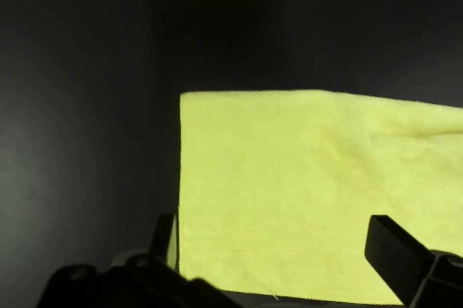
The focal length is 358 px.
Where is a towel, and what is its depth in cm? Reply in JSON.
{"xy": [281, 185], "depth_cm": 33.2}
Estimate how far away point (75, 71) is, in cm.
35.4
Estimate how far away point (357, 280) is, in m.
0.332
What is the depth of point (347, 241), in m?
0.330
